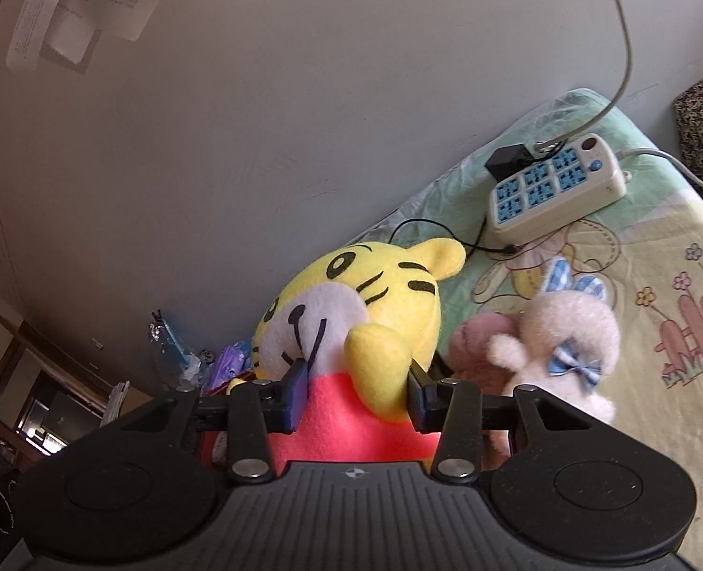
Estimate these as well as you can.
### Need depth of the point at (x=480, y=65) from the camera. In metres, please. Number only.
0.443

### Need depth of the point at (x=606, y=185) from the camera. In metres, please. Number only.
0.265

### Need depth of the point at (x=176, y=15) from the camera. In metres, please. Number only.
0.432

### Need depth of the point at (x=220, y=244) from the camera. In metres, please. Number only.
0.843

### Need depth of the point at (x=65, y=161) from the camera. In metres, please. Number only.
0.717

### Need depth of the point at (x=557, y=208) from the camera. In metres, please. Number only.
0.306

